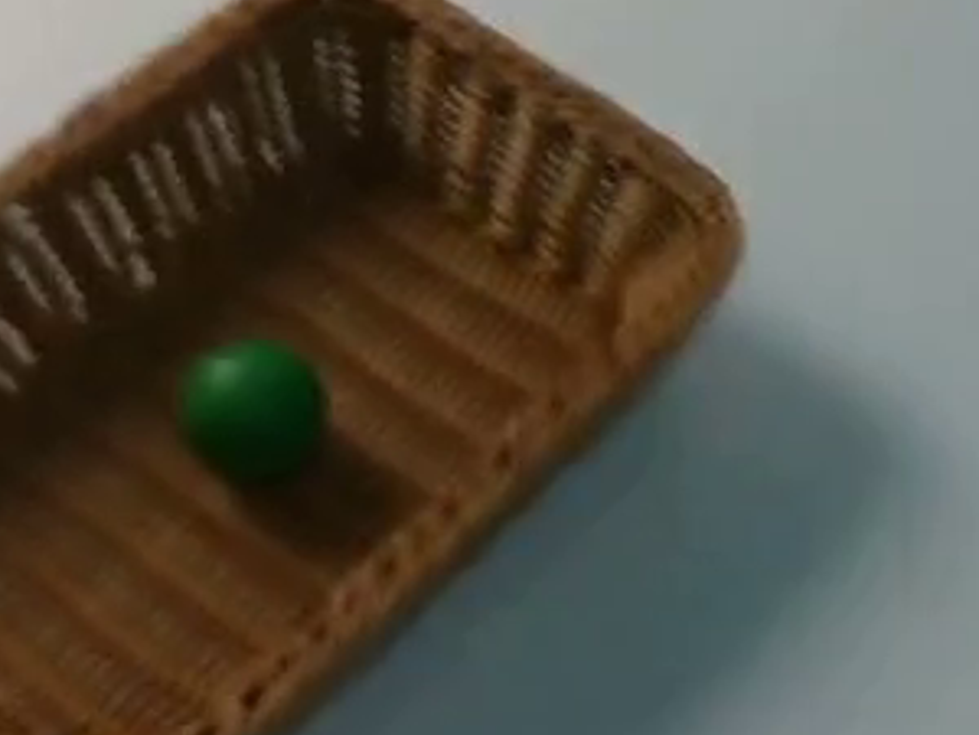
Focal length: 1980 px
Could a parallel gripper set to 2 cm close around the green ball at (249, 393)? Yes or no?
No.
